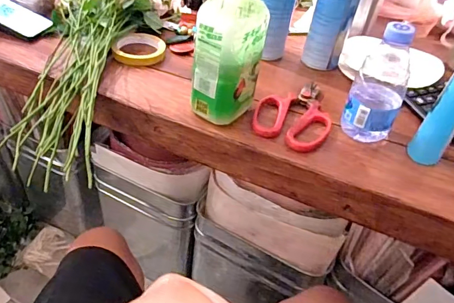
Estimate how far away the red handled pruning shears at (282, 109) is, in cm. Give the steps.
Edge pixels: (251, 121), (332, 121)
Actual size across the line of sight: about 12.1 cm
Apparent size = 332 - 251 = 81 px
Focal length: about 390 px
Depth = focal length * actual size / apparent size = 390 * 12.1 / 81 = 58.3 cm
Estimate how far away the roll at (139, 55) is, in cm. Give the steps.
Edge pixels: (111, 49), (166, 49)
Actual size across the line of sight: about 10.0 cm
Apparent size = 166 - 111 = 55 px
Depth = focal length * actual size / apparent size = 390 * 10.0 / 55 = 70.9 cm
